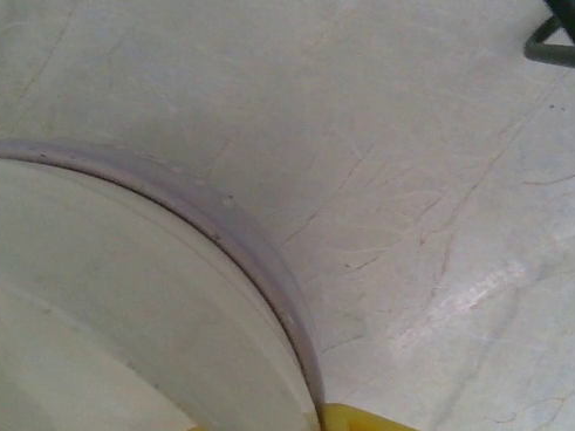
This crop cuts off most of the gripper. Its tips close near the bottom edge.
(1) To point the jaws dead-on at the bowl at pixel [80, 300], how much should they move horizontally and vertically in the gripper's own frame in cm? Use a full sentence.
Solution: Depth aside, aligning with the bowl at pixel [80, 300] needs a move of 2.7cm to the left and 4.3cm up.
